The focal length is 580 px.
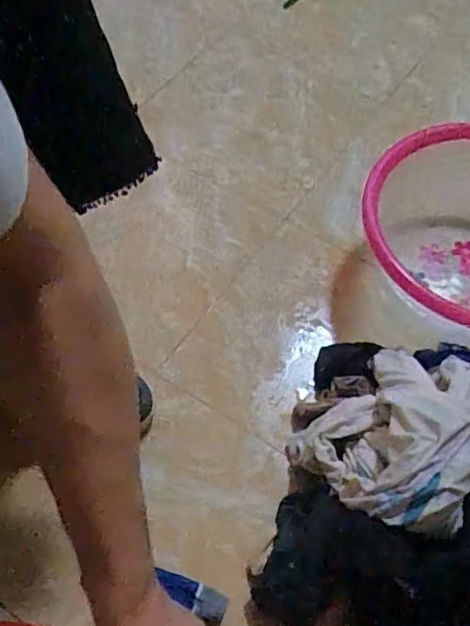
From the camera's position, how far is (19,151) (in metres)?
0.281

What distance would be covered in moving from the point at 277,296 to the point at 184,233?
16.1 centimetres

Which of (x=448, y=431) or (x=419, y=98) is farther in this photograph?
(x=419, y=98)

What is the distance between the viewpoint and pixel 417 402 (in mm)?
533

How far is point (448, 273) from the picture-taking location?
805 millimetres

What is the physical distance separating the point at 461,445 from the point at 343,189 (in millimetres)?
480

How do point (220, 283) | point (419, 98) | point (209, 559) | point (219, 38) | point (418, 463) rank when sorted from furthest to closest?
1. point (419, 98)
2. point (219, 38)
3. point (220, 283)
4. point (209, 559)
5. point (418, 463)

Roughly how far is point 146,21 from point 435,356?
0.779m

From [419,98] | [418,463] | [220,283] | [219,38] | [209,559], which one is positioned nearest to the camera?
[418,463]

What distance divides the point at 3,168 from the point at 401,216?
69.2cm

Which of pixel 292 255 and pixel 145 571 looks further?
pixel 292 255

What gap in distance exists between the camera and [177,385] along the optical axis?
69.4 cm

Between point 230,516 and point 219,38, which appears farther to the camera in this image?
point 219,38

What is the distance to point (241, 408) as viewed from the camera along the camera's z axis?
26.77 inches

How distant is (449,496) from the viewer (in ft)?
1.580

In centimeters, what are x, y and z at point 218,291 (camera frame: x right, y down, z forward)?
(-2.1, -2.2, 77.5)

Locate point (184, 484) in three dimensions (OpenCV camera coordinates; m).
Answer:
(-0.056, 0.190, 0.618)

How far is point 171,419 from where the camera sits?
0.671 meters

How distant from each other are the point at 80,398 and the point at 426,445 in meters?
0.309

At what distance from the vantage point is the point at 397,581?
20.35 inches

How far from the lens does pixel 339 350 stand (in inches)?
27.56

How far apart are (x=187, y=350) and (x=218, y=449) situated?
13.6 centimetres

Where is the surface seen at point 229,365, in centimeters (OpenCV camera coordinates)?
(-0.6, 6.8, 71.0)
